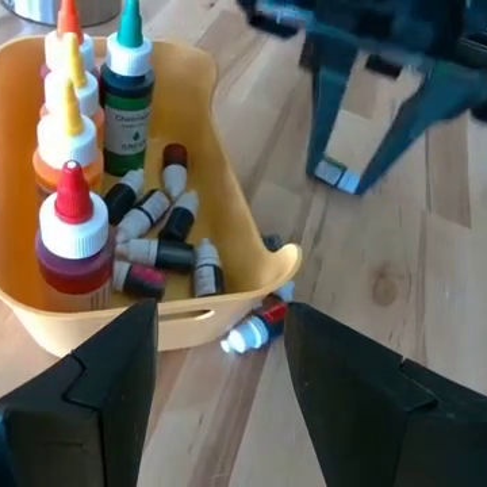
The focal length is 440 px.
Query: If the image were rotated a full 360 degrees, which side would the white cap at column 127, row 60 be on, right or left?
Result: left
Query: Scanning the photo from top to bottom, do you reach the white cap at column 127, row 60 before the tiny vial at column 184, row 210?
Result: yes
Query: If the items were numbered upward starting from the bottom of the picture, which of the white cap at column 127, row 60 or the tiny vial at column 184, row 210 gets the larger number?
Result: the white cap
